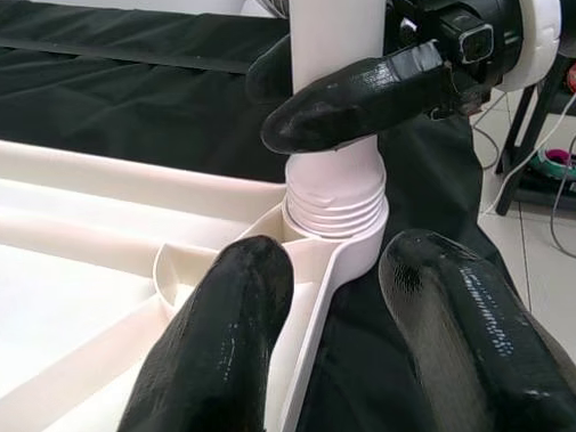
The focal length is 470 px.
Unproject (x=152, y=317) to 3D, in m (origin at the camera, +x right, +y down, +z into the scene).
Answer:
(-0.062, 0.047, 0.215)

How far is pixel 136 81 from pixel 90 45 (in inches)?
3.93

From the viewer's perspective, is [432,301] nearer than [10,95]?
Yes

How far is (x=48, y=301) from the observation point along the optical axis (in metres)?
0.250

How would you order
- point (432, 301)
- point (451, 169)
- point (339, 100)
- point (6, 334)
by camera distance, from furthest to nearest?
point (451, 169) > point (6, 334) > point (339, 100) > point (432, 301)

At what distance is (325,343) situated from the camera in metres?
0.231

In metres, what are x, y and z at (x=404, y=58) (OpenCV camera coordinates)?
(0.042, -0.057, 0.168)

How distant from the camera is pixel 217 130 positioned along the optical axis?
35.1 centimetres

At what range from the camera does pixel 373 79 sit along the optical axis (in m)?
0.162

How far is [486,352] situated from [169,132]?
12.77 inches

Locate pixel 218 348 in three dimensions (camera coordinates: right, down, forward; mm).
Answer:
(-9, 18, 64)

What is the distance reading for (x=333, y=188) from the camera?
0.743ft

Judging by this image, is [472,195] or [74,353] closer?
[74,353]

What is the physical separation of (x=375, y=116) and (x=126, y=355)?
150 mm

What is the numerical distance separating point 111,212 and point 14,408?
13.5cm

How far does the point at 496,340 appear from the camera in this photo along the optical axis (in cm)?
6.1

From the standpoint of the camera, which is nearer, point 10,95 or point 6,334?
point 6,334

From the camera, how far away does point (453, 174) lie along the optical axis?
1.040ft

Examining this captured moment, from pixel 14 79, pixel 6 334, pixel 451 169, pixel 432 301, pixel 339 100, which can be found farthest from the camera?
pixel 14 79

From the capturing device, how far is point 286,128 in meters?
0.175

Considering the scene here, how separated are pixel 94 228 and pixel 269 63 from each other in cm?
13.4

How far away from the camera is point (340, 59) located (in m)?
0.183

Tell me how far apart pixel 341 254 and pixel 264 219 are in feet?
0.156
